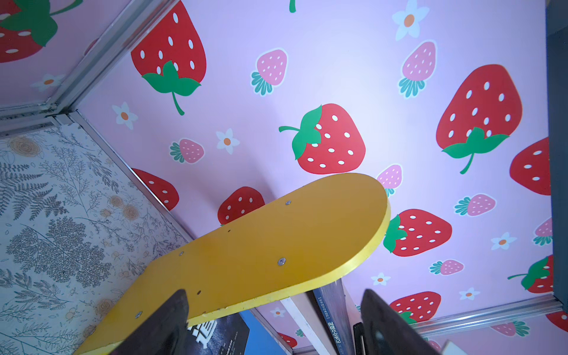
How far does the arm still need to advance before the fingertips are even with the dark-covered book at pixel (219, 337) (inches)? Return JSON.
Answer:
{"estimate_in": 6.5}
